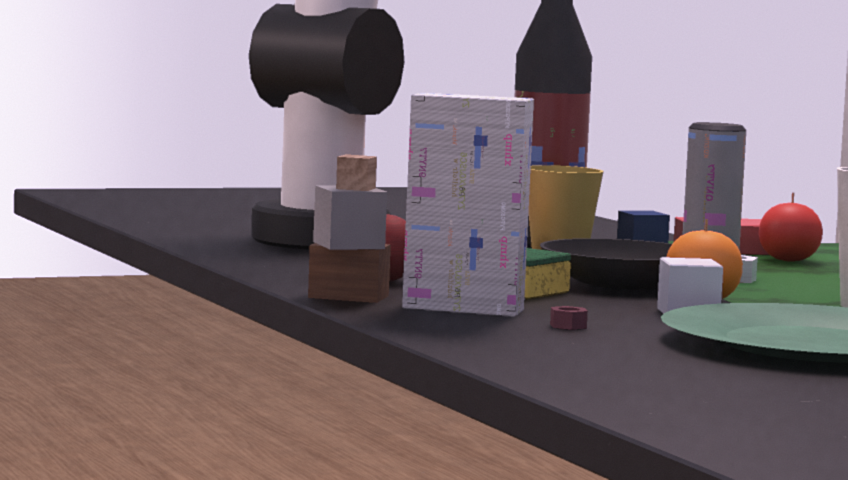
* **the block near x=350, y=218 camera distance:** 1.68 meters
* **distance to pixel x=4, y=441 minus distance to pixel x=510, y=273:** 2.44 meters
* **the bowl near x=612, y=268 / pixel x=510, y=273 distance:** 0.17 meters
